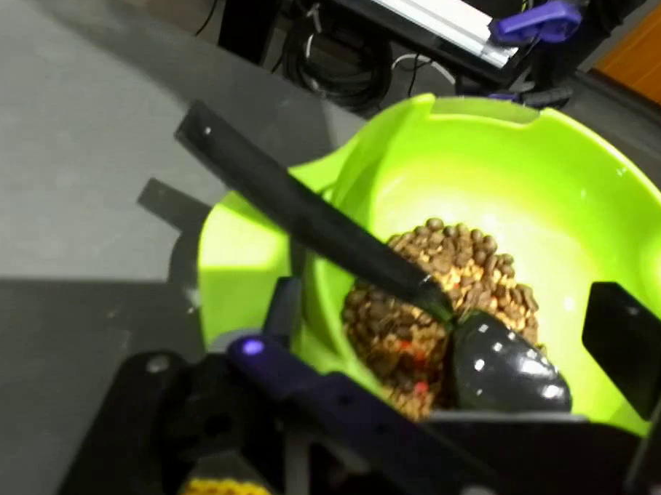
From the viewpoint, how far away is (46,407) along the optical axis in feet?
0.715

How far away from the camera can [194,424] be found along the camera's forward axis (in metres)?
0.111

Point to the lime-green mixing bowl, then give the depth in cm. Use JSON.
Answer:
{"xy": [565, 199], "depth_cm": 26.2}

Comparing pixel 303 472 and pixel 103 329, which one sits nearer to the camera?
pixel 303 472

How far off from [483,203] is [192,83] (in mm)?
176

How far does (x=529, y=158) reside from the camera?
255 millimetres

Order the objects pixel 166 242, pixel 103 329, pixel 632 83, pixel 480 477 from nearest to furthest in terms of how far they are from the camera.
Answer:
pixel 480 477, pixel 103 329, pixel 166 242, pixel 632 83

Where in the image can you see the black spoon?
(378, 262)

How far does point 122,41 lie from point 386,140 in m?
0.172

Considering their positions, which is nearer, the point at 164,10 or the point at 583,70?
the point at 164,10

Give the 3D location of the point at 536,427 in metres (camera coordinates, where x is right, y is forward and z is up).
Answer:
(0.036, 0.093, -0.032)

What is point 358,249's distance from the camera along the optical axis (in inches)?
7.18

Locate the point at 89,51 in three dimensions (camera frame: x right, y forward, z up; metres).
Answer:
(-0.130, 0.294, 0.107)

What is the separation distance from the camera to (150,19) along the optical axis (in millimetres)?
317

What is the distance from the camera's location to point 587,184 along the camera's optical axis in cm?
25.4

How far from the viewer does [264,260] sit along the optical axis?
0.602 ft

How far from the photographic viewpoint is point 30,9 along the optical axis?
294 millimetres

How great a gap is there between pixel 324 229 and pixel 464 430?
9.8 cm

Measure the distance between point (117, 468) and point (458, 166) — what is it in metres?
0.215
